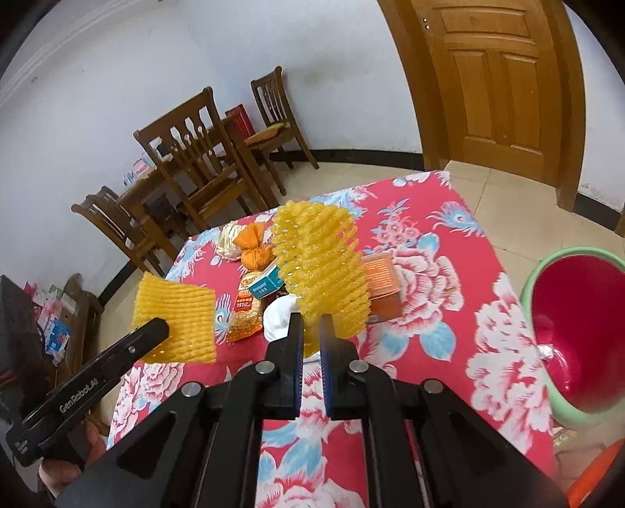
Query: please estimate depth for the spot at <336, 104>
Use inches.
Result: About 56 in from the camera.
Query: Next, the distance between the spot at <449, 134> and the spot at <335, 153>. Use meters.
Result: roughly 0.90 m
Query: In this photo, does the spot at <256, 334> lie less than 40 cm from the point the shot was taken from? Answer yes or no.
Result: yes
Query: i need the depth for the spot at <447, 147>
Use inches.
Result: Somewhere near 49 in.
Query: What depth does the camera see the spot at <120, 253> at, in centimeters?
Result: It's 200 cm away.
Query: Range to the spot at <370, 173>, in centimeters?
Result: Depth: 156 cm.
